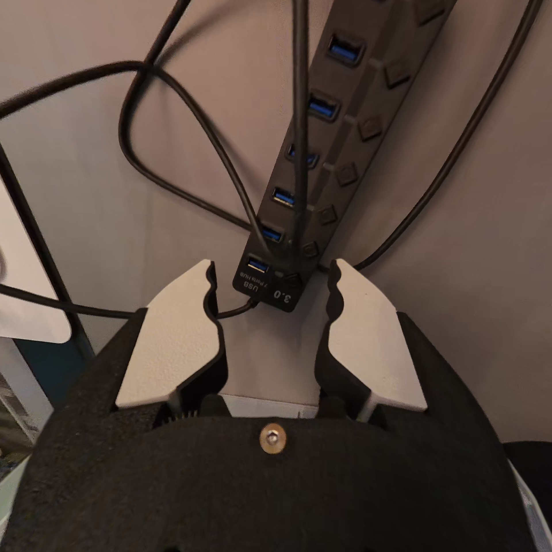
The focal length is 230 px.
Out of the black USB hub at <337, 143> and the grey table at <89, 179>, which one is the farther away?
The grey table.
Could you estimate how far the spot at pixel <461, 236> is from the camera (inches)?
5.5 in.
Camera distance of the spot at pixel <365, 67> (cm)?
10.2 cm.
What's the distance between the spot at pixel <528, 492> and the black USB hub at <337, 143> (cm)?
24.1 cm.
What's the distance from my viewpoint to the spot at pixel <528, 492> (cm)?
14.6 cm.
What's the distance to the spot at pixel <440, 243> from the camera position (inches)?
5.7 in.
